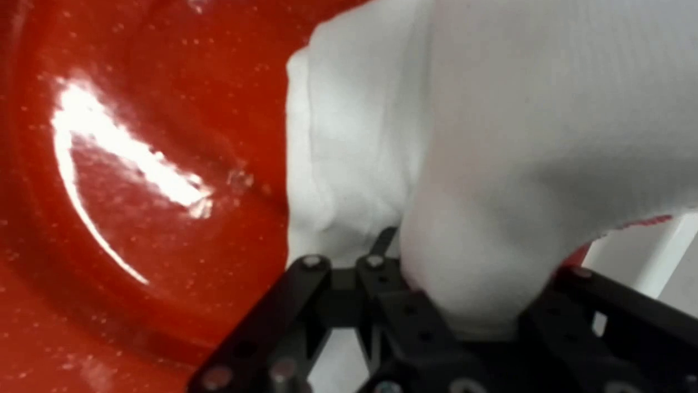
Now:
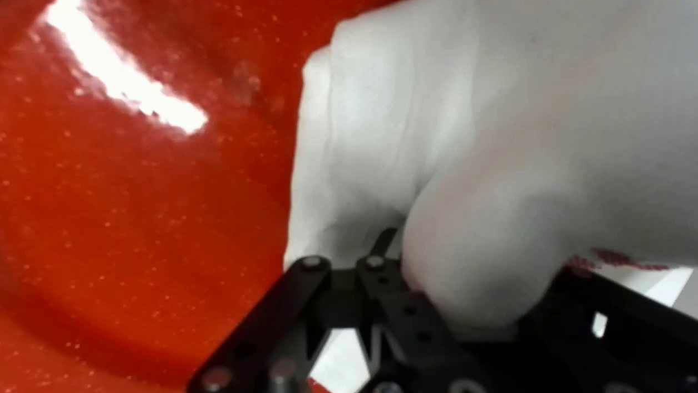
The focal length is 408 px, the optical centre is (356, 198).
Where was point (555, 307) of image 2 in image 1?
on the gripper
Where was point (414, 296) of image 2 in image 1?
on the gripper
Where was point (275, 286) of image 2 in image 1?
on the gripper
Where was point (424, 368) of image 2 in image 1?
on the gripper
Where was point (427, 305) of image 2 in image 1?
on the gripper
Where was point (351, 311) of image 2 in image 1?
on the gripper
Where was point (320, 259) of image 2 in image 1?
on the gripper
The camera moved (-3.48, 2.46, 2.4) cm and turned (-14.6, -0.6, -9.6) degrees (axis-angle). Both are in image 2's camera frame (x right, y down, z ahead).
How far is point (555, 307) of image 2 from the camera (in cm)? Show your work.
Same point in image 1: it moves with the camera, so can't triangulate
Estimated depth ~ 10.2 cm
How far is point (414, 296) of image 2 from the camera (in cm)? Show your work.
Same point in image 1: it moves with the camera, so can't triangulate
Estimated depth ~ 10.4 cm
